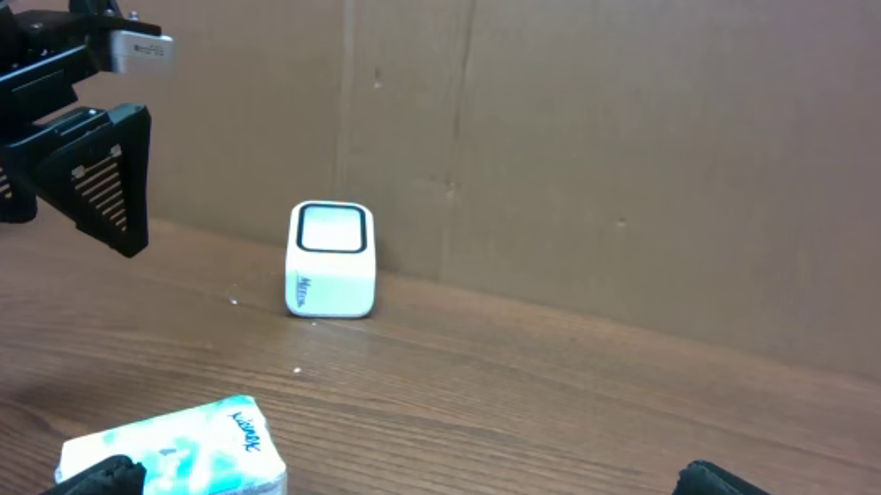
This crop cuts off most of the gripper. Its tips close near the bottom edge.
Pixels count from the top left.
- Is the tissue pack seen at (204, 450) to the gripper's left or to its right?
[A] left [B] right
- [A] left
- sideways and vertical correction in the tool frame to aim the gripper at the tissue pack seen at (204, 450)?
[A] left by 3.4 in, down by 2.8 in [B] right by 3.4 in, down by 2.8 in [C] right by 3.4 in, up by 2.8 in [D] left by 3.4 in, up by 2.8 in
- [A] left by 3.4 in, down by 2.8 in
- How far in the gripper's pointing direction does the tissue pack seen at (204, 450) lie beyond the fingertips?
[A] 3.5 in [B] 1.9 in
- [A] 3.5 in
